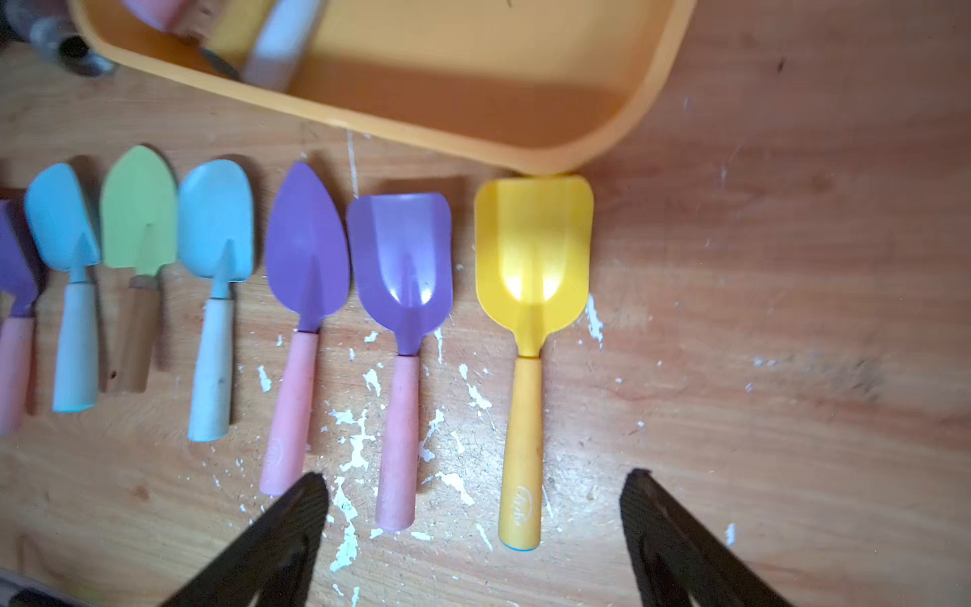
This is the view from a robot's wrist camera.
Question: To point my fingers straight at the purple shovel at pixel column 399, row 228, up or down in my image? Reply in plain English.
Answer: From the wrist cam's viewpoint, getting the tool on the purple shovel at pixel column 399, row 228 means going up.

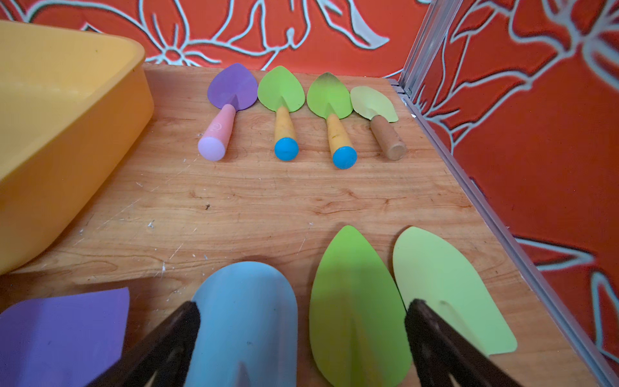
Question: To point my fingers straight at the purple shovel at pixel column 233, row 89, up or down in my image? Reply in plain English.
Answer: From the wrist cam's viewpoint, getting the tool on the purple shovel at pixel column 233, row 89 means going up.

